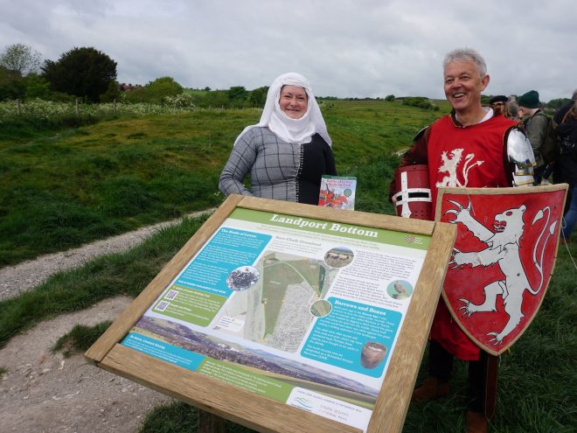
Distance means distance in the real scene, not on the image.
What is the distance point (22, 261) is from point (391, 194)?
4.89 meters

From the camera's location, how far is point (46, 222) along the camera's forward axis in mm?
6105

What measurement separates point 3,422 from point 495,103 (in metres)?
6.51

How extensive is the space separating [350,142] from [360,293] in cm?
1728

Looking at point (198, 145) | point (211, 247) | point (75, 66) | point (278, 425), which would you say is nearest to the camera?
point (278, 425)

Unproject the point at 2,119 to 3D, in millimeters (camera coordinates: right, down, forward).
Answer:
(-10246, -3473, 14562)

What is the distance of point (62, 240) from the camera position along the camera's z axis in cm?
588

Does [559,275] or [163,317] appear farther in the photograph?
[559,275]

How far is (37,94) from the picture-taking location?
2458 cm

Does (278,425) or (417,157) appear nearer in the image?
(278,425)

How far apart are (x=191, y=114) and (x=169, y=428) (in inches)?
816

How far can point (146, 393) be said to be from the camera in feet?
9.50

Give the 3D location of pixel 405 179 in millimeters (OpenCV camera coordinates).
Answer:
(727, -229, 2535)

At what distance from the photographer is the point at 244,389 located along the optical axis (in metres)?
1.36

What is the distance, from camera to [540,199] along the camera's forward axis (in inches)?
77.8

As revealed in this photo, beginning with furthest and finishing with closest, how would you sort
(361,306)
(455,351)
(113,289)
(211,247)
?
(113,289) > (455,351) > (211,247) > (361,306)

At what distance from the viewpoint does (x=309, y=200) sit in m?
2.93

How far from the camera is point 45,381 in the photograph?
2988 millimetres

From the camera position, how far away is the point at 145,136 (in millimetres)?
13398

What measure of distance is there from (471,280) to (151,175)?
26.6 feet

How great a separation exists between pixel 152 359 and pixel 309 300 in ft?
2.05

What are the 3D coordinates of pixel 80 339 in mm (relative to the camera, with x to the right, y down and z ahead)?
(-1735, 1030, 3400)

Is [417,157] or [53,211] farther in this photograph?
[53,211]
